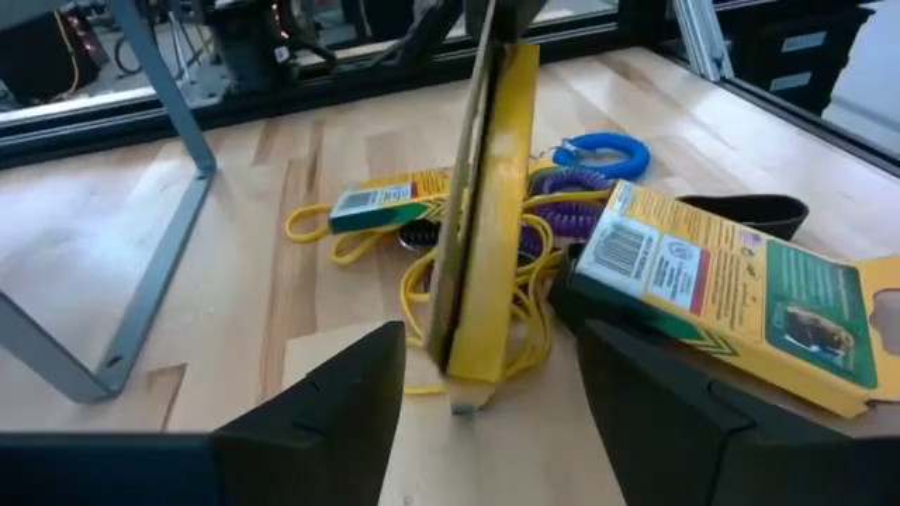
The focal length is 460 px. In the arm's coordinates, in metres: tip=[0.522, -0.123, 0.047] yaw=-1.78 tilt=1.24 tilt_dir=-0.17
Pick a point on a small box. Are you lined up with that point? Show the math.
Small box: pixel (391, 207)
Going straight down, the gripper lands at: (506, 461)
Offset right in the image ~ -0.045 m
Offset up in the image ~ 0.114 m
Image right, in the arm's axes = (cos(yaw), sin(yaw)) = (cos(-1.78), sin(-1.78)) = (-0.208, -0.978)
Image up, in the arm's axes = (-sin(yaw), cos(yaw)) = (0.978, -0.208)
Move = offset right * image right + offset up * image up = -0.045 * (-0.208, -0.978) + 0.114 * (0.978, -0.208) = (0.121, 0.020) m
Goal = tip + move = (0.522, -0.123) + (0.121, 0.020) = (0.643, -0.103) m
Distance to move = sqrt(0.121**2 + 0.020**2) = 0.123 m
Lined up (within 0.02 m)? 0.123 >= 0.02, so no
